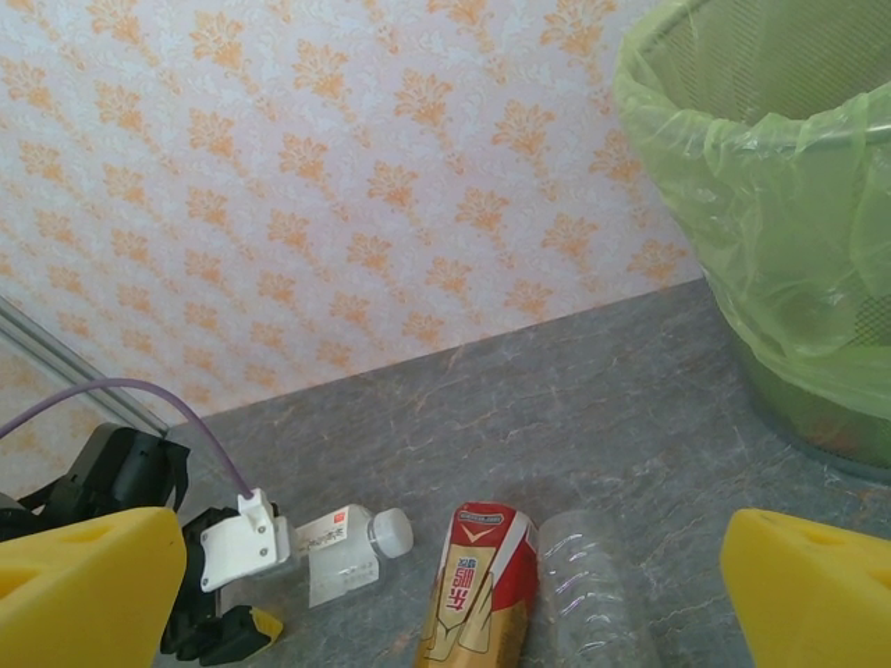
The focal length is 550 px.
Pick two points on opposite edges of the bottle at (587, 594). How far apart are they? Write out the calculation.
True size ≈ 5.5 cm
Opposite edges: (543, 604), (625, 586)
Size in the image = sqrt((625 - 543)^2 + (604 - 586)^2) = 84 px
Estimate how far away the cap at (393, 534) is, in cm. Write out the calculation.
True size ≈ 4.1 cm
Opposite edges: (386, 511), (400, 555)
Size in the image = sqrt((400 - 386)^2 + (555 - 511)^2) = 46 px
Distance = focal length * true size / size in the image = 550 * 4.1 / 46 = 49.0 cm
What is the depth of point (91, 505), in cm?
39.5
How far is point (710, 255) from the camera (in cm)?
28.9
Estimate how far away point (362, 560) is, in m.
0.49
